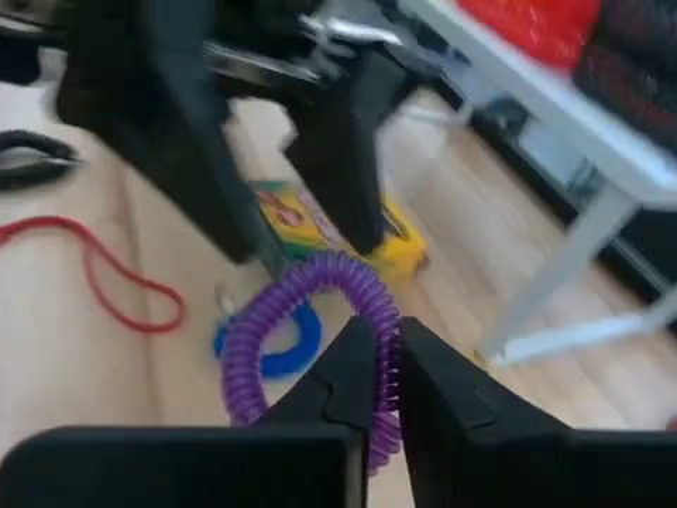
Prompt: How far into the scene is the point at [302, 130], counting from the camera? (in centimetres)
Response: Looks like 19.6 centimetres.

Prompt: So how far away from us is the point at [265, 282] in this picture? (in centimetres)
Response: About 25.5 centimetres.

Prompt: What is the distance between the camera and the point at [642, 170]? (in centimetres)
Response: Maybe 18.3 centimetres.

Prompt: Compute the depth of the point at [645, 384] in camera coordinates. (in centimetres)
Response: The camera is 30.6 centimetres from the point at [645, 384].

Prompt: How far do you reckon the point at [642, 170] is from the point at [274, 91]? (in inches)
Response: Estimated: 6.1 inches.

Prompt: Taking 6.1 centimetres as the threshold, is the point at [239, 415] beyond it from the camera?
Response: yes

